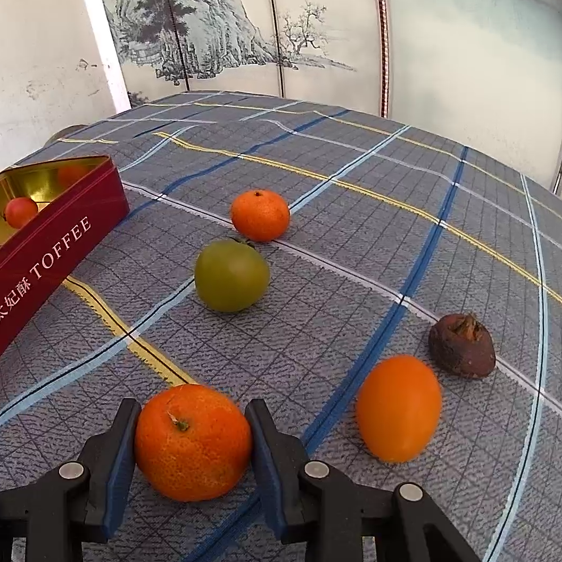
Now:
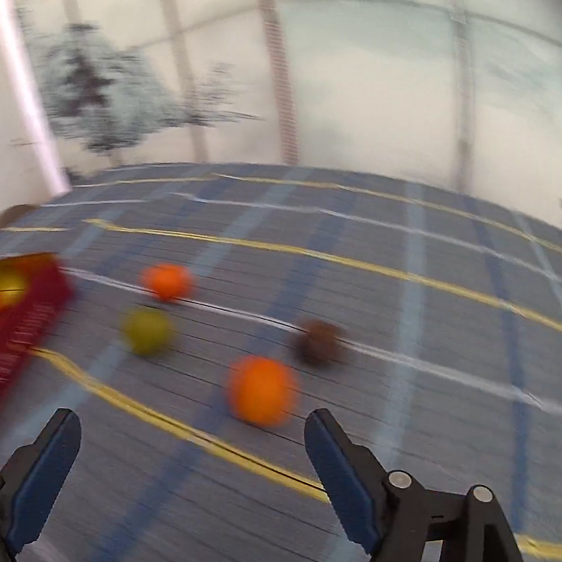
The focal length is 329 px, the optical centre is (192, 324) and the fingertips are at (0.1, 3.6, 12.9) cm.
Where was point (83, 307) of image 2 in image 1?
[140, 232]
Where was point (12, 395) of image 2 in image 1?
[24, 339]
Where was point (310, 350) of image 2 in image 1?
[454, 354]
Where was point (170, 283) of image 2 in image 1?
[264, 214]
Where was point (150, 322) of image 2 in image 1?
[240, 264]
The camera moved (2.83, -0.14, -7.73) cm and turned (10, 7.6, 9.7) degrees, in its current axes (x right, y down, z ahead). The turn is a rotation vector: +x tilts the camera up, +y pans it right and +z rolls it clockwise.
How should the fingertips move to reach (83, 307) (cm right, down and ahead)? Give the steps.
In image 1: (140, 232)
Lens distortion: small
Without the rotation = (140, 232) rotated by (-10, -7.6, -9.7) degrees = (86, 303)
Disparity in y = 303 − 307 = -4 px, too small to triangulate
Depth ≈ 31.5 cm
Right of the camera ≈ -10.9 cm
Down from the camera ≈ -1.7 cm
From the fingertips = (right, down, depth) − fingertips = (-10.9, -1.7, 31.5) − (0.1, 3.6, 12.9) = (-11.0, -5.3, 18.6) cm
Is that point where the fingertips would close? no
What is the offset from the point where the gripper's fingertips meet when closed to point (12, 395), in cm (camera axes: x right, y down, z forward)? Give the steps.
In image 1: (24, 339)
Lens distortion: too large to triangulate
Depth ≈ 24.0 cm
Right of the camera ≈ -15.0 cm
Down from the camera ≈ 5.9 cm
From the fingertips = (right, down, depth) − fingertips = (-15.0, 5.9, 24.0) − (0.1, 3.6, 12.9) = (-15.1, 2.3, 11.1) cm
Is that point where the fingertips would close? no
